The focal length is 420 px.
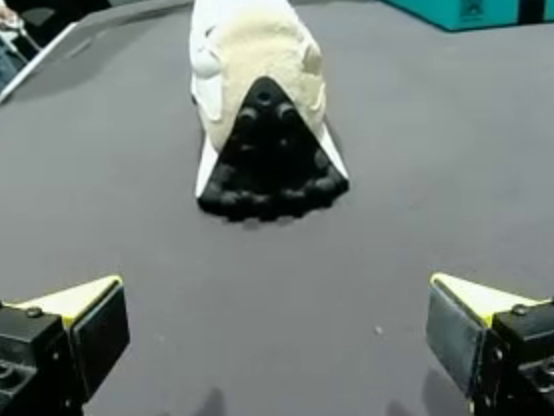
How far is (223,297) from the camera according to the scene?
0.21 meters

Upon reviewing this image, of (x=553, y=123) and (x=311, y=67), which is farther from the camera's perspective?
(x=553, y=123)

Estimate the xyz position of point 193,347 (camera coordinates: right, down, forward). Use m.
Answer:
(-0.037, 0.064, 0.184)

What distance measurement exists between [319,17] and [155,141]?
0.40 m

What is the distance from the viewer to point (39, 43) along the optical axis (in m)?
2.21

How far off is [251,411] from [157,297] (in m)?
0.08

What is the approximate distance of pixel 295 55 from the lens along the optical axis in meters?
0.20

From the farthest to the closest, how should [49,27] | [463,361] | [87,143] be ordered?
[49,27] > [87,143] > [463,361]

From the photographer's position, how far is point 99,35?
28.03 inches

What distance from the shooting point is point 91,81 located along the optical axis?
1.614 feet

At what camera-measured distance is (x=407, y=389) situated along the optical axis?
155 millimetres

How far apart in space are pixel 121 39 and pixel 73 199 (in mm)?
471

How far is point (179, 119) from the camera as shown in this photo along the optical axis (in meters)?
0.37

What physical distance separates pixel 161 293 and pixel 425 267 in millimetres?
133

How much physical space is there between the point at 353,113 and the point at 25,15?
104.74 inches

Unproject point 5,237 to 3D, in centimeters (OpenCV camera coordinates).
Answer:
(-18.9, 2.8, 25.5)

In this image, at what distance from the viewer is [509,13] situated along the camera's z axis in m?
0.49

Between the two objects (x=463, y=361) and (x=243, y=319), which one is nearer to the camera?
(x=463, y=361)

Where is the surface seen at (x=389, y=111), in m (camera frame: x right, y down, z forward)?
(0.093, -0.079, 0.337)

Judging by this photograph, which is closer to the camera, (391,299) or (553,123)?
(391,299)

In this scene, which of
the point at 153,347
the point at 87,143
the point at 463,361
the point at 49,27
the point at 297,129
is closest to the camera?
the point at 463,361

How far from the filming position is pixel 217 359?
0.18 meters

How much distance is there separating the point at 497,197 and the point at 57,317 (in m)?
0.24
